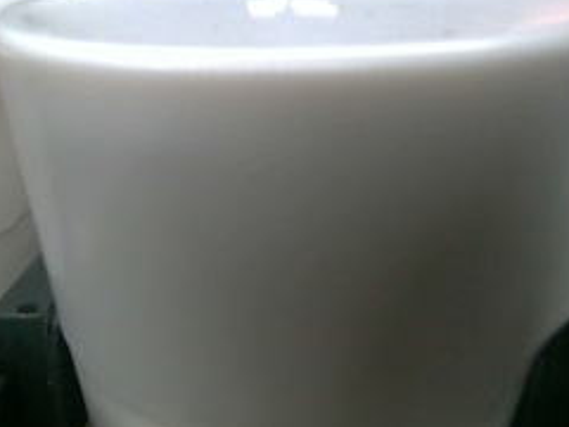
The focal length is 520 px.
Query: Work out how far the point at [24, 338] is from the camera's viewpoint. Give it in cm. Digits only.
Result: 6.8
Query: In this picture, how far from the camera is the point at [22, 378] (cm)? Digits only.
Result: 6.9
Query: i need the depth for the point at [224, 328]
Give it in cm. Digits only.
Result: 5.2
Query: Is the point at [53, 340] less than 9 cm from the camera? Write 1 for yes and 0 for no.
Result: 1
Query: I need to know if the point at [55, 402] is closer than 20 cm to the camera. Write 1 for yes and 0 for no.
Result: 1
Query: In three-dimensional space, how far apart are the point at [55, 402] and the point at [53, 340] (cm)? Digits only.
Result: 0.9
